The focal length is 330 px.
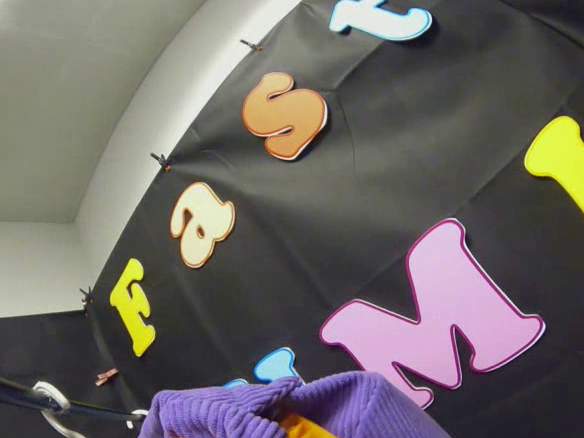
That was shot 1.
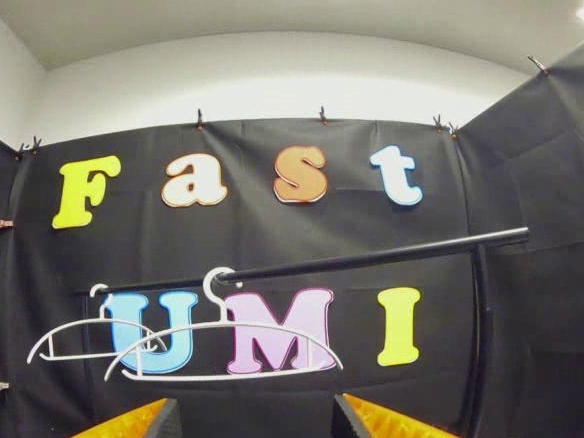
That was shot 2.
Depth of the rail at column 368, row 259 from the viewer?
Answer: Approximately 35.8cm.
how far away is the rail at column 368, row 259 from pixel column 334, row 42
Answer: Approximately 173.1cm.
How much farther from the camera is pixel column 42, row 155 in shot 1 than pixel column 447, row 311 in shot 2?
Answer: 52.8cm.
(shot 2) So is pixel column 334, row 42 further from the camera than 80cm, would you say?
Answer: Yep.
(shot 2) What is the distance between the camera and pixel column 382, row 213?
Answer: Approximately 104.3cm.
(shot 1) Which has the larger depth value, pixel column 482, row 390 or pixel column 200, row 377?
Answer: Pixel column 200, row 377.
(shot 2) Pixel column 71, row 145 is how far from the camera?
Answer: Approximately 102.6cm.
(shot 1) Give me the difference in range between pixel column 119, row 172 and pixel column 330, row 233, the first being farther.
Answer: Approximately 85.3cm.
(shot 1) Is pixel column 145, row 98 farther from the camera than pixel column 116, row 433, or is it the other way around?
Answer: Pixel column 145, row 98.
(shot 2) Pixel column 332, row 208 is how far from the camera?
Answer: Approximately 103.1cm.
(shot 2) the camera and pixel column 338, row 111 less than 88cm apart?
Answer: Nope.
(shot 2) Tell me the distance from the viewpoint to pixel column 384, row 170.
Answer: Approximately 111.1cm.
